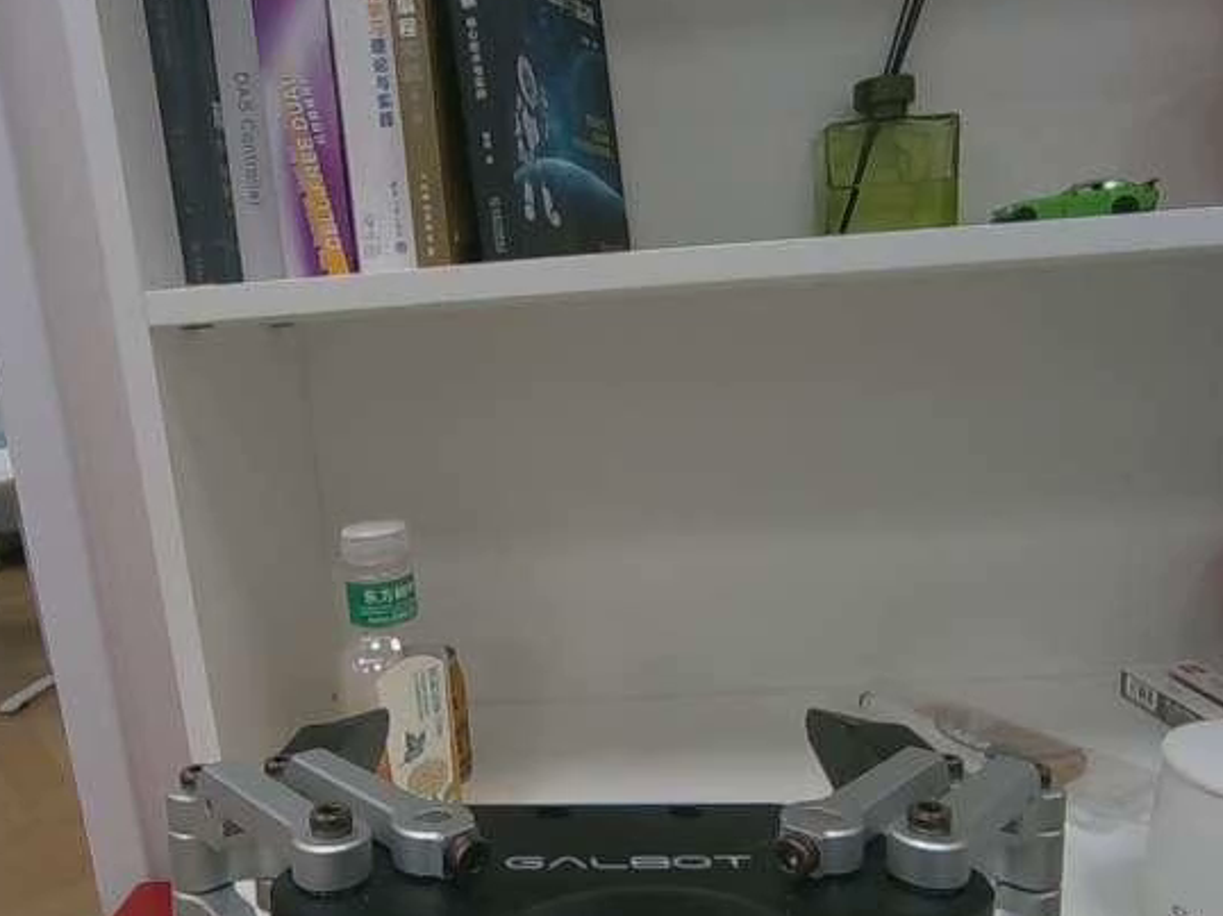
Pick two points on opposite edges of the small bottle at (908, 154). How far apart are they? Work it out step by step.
Actual size ~ 9.0 cm
Opposite edges: (824, 154), (958, 154)
Apparent size = 958 - 824 = 134 px
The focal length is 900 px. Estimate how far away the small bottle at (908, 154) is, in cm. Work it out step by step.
Distance = focal length * actual size / apparent size = 900 * 9.0 / 134 = 60.4 cm
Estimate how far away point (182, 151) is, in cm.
50.6
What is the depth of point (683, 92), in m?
0.648
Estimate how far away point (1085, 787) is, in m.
0.560
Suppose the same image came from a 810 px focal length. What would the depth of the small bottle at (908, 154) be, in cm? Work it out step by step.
Distance = focal length * actual size / apparent size = 810 * 9.0 / 134 = 54.4 cm
